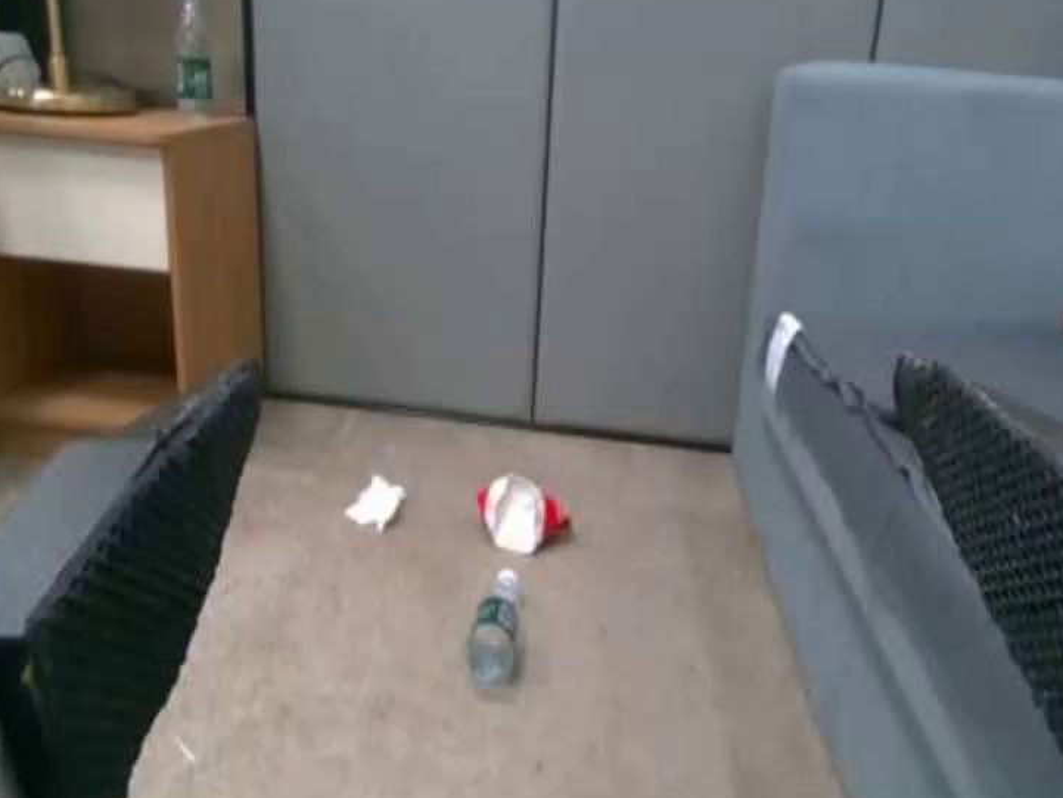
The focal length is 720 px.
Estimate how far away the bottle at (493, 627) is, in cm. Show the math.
True size: about 13.7 cm
Edges: (490, 688), (497, 573)
Size in pixels = sqrt((497 - 490)^2 + (688 - 573)^2) = 115 px
Distance = focal length * true size / size in pixels = 720 * 13.7 / 115 = 85.8 cm
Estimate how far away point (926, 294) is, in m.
1.054
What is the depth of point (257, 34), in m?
1.299
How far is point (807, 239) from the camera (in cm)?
107.0
